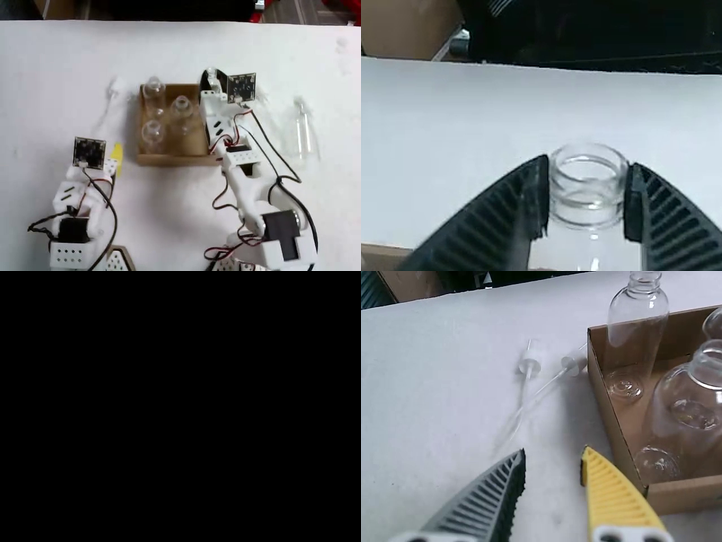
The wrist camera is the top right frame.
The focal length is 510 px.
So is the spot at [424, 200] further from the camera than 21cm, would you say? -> Yes.
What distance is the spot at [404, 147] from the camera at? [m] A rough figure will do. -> 0.36m.
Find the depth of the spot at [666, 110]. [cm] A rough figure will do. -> 36cm.
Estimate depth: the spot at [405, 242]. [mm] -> 295mm.
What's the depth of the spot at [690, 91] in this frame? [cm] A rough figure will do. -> 37cm.
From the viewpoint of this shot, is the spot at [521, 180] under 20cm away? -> Yes.
